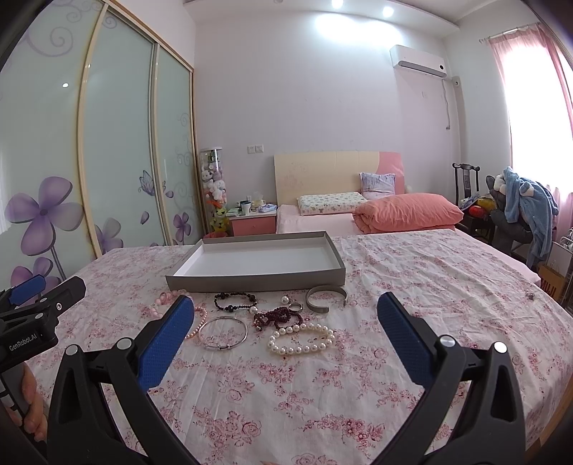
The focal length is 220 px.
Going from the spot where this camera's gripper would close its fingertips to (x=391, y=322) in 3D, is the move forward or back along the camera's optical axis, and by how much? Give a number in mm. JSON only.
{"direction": "back", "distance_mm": 41}

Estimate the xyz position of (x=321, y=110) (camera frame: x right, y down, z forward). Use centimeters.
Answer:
(38.3, -133.3, 213.4)

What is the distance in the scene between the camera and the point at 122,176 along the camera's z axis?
1.090m

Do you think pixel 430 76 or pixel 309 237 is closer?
pixel 309 237

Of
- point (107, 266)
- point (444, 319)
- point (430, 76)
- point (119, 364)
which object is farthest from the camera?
point (430, 76)

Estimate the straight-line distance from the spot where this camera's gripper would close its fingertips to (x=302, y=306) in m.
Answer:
0.197

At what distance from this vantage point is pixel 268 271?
43.1 centimetres

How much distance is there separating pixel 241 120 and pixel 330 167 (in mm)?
1099

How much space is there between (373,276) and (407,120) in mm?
2630

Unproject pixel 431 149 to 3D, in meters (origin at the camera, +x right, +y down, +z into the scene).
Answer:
(1.848, -1.056, 2.237)

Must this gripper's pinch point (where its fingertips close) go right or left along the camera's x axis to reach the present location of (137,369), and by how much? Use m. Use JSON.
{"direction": "left", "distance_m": 0.053}

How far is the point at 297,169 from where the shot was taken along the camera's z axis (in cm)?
226.6

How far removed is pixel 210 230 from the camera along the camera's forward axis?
249.8 centimetres

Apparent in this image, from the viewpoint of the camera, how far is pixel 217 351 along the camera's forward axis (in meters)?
0.233

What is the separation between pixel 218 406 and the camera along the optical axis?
15.8 centimetres

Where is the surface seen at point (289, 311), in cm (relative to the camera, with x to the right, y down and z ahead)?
(0.4, 11.4, 30.4)

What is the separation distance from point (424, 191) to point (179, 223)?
2824 mm

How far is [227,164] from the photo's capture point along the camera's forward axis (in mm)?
2299

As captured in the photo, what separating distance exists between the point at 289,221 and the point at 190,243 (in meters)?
1.028

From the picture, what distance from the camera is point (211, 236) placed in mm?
2174

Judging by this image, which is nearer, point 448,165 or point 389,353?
point 389,353

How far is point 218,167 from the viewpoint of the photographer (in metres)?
2.147

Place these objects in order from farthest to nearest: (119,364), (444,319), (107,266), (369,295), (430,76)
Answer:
(430,76)
(107,266)
(369,295)
(444,319)
(119,364)

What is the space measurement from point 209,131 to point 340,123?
57.15 inches

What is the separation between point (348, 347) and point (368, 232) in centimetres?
125.0

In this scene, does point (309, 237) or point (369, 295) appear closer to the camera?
point (369, 295)

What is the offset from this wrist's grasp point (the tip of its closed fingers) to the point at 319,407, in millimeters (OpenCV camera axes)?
(29, 126, 26)
